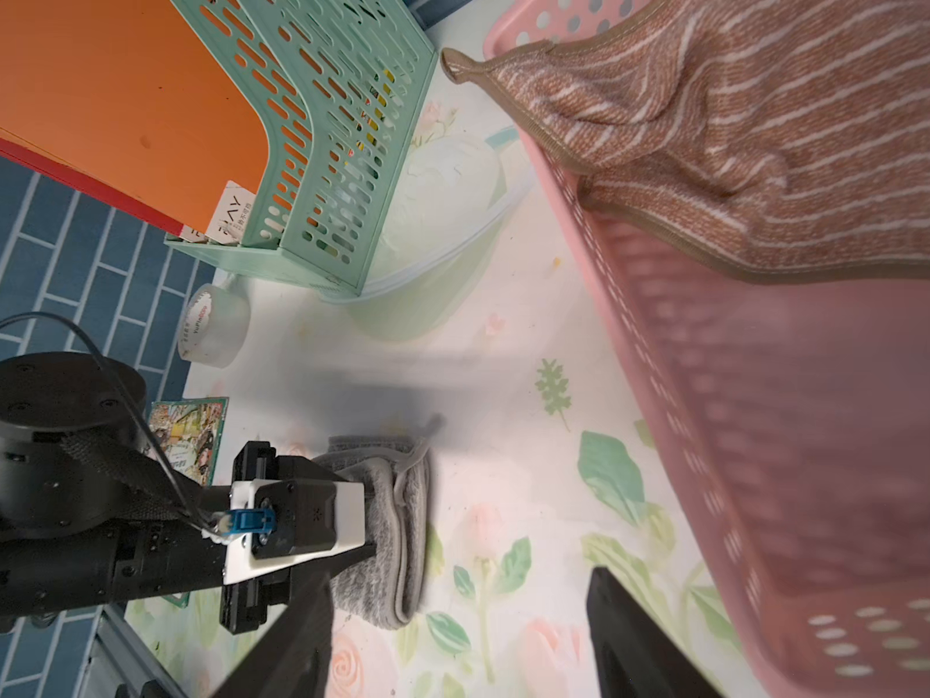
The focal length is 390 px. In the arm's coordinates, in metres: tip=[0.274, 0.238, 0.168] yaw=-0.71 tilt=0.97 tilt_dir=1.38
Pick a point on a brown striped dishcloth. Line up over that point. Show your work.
Brown striped dishcloth: pixel (787, 134)
Where the gripper would land: (618, 544)
Error right in the picture: about 0.110 m
Error up in the picture: about 0.182 m
Picture right, in the arm's axes = (cos(yaw), sin(yaw)) = (cos(-0.71), sin(-0.71)) = (0.758, -0.652)
Picture up, in the arm's axes = (-sin(yaw), cos(yaw)) = (0.652, 0.758)
Move = error right * picture right + error up * picture up = 0.110 * (0.758, -0.652) + 0.182 * (0.652, 0.758) = (0.202, 0.066) m
Target = tip + move = (0.274, 0.238) + (0.202, 0.066) = (0.476, 0.304) m
Distance to move = sqrt(0.202^2 + 0.066^2) = 0.213 m
Already lined up (within 0.02 m)? 0.213 >= 0.02, so no
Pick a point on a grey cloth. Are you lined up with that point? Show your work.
Grey cloth: pixel (376, 590)
Where the gripper would land: (618, 544)
Error right in the picture: about -0.172 m
Error up in the picture: about -0.037 m
Picture right, in the arm's axes = (cos(yaw), sin(yaw)) = (cos(-0.71), sin(-0.71)) = (0.758, -0.652)
Picture up, in the arm's axes = (-sin(yaw), cos(yaw)) = (0.652, 0.758)
Move = error right * picture right + error up * picture up = -0.172 * (0.758, -0.652) + (-0.037) * (0.652, 0.758) = (-0.154, 0.084) m
Target = tip + move = (0.274, 0.238) + (-0.154, 0.084) = (0.120, 0.322) m
Distance to move = sqrt((-0.154)^2 + 0.084^2) = 0.175 m
Lined up (within 0.02 m)? 0.175 >= 0.02, so no
